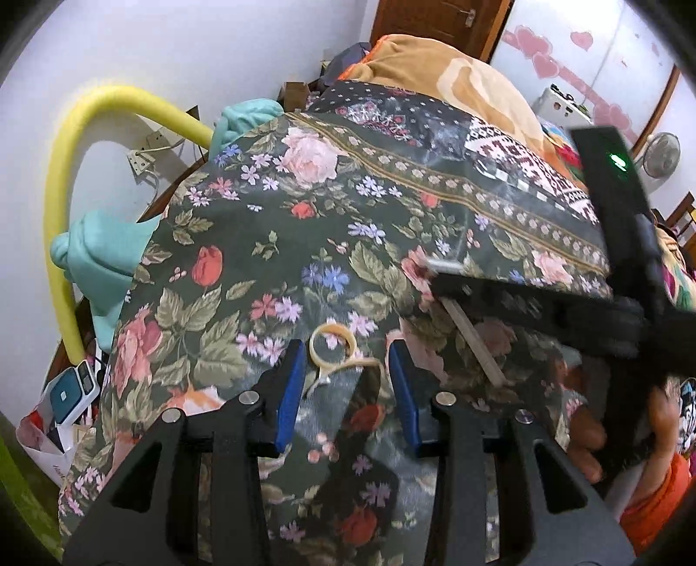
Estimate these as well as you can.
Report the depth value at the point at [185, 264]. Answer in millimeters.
The point at [185, 264] lies at roughly 154 millimeters from the camera.
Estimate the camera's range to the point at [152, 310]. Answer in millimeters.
Looking through the camera, the point at [152, 310] is about 133 millimeters away.
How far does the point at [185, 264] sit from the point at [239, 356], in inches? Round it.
A straight line from the point at [239, 356] to the point at [185, 264] would be 3 inches long.
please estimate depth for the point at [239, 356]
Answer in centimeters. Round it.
The range from the camera to the point at [239, 356] is 11 centimeters.
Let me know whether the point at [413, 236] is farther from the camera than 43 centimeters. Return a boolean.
false
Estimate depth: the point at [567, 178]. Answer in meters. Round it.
From the lens, the point at [567, 178] is about 0.27 meters away.
